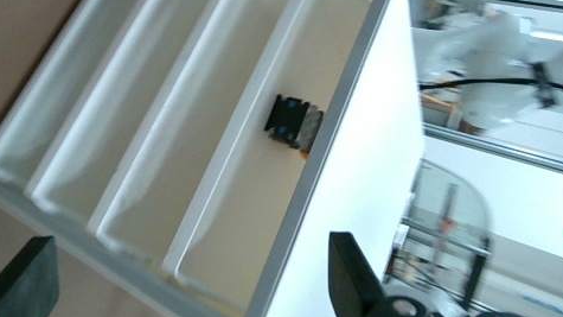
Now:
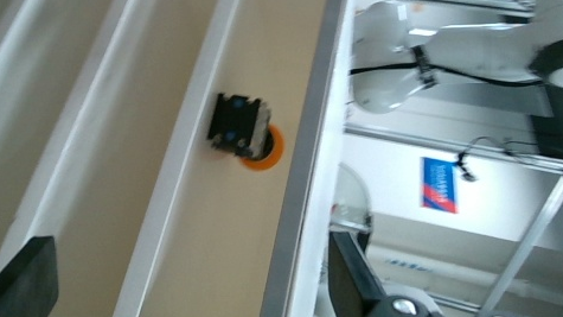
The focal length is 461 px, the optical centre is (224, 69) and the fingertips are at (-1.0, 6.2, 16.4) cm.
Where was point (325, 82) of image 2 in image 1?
[345, 99]
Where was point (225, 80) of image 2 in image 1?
[283, 84]
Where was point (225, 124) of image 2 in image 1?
[280, 119]
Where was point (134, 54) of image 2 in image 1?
[216, 58]
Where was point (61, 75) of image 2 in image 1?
[162, 70]
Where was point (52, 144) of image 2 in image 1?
[145, 122]
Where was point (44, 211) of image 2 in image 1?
[136, 169]
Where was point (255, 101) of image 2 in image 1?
[305, 103]
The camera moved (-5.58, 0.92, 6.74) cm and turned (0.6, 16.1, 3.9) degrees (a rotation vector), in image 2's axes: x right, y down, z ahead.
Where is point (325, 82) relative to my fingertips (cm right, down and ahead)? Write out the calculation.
In image 1: (345, 99)
Lens distortion: small
Without the rotation = (345, 99) rotated by (-0.6, -16.1, -3.9) degrees = (215, 99)
Disparity in x = 215 - 325 = -110 px
Pixels from centre = 215 - 224 = -9 px
Depth = (focal length × move right - pixels from centre × move ahead) / disparity = (461 × (-5.58) - (-9) × 6.74) / (-110) = (-2572.38 - (-60.66)) / (-110) = -2511.72 / (-110) = 22.8 cm
Right of the camera = (x - centre x) × depth / focal length = (325 - 224) × 22.8 / 461 = 5.0 cm
Down from the camera = (y - centre y) × depth / focal length = (82 - 69) × 22.8 / 461 = 0.6 cm
Offset = (right, down, depth) - fingertips = (5.0, 0.6, 22.8) - (-1.0, 6.2, 16.4) = (6.0, -5.6, 6.4) cm
If I closed now, would that point be between the fingertips? no
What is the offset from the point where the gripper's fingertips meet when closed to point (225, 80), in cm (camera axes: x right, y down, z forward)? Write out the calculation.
In image 1: (283, 84)
Lens distortion: small
Without the rotation = (283, 84) rotated by (-0.6, -16.1, -3.9) degrees = (154, 89)
Disparity in x = 154 - 225 = -71 px
Pixels from centre = 154 - 224 = -70 px
Depth = (focal length × move right - pixels from centre × move ahead) / disparity = (461 × (-5.58) - (-70) × 6.74) / (-71) = (-2572.38 - (-471.8)) / (-71) = -2100.58 / (-71) = 29.6 cm
Right of the camera = (x - centre x) × depth / focal length = (225 - 224) × 29.6 / 461 = 0.1 cm
Down from the camera = (y - centre y) × depth / focal length = (80 - 69) × 29.6 / 461 = 0.7 cm
Offset = (right, down, depth) - fingertips = (0.1, 0.7, 29.6) - (-1.0, 6.2, 16.4) = (1.1, -5.5, 13.2) cm
If I closed now, would that point be between the fingertips? no
